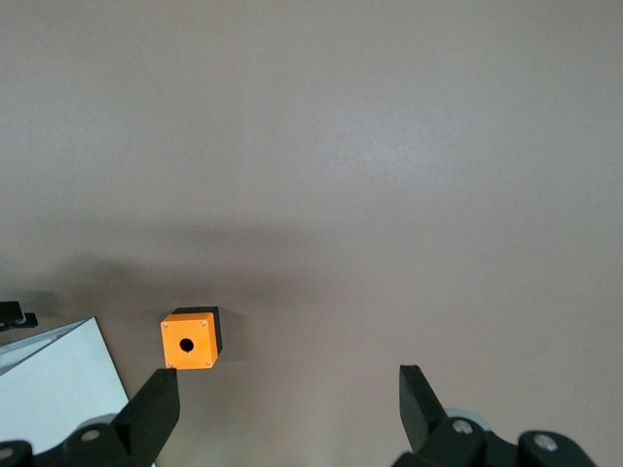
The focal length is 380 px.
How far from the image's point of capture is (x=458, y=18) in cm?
54.7

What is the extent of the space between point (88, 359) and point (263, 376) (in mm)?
275

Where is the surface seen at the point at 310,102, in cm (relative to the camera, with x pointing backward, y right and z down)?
(-57.1, -0.6, -20.1)

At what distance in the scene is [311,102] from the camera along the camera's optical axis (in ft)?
1.872

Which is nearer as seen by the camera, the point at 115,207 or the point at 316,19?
the point at 316,19

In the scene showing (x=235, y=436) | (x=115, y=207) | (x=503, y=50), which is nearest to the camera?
(x=503, y=50)

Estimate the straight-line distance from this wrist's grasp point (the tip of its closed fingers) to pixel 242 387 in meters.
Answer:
0.533

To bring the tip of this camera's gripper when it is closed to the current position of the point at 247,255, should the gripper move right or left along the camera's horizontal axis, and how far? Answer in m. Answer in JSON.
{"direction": "left", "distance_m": 0.096}

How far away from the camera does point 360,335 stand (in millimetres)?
624

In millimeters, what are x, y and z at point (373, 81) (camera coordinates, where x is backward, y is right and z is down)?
(-564, 89, -231)

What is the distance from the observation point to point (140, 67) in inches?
22.39

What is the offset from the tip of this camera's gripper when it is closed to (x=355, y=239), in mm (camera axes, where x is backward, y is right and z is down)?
(-437, 77, -52)

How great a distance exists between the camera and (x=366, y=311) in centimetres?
61.8

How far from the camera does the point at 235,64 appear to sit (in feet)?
1.853

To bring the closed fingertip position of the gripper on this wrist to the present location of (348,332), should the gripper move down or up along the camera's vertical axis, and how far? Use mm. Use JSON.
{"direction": "down", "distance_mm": 101}

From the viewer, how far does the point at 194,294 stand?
62.0 cm

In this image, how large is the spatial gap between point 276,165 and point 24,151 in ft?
1.318

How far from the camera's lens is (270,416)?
65.2cm

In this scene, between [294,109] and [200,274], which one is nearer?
[294,109]

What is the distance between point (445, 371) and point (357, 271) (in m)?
0.228

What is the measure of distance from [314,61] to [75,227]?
46.3 centimetres

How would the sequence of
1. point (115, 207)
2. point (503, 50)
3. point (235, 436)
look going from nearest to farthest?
point (503, 50) → point (115, 207) → point (235, 436)

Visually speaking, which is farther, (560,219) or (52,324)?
(52,324)

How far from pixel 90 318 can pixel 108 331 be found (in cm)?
3.6

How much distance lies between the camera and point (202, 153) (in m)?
0.586

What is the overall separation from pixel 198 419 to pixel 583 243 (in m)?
0.706

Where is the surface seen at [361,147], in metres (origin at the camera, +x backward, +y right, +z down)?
(-0.579, 0.073, -0.135)
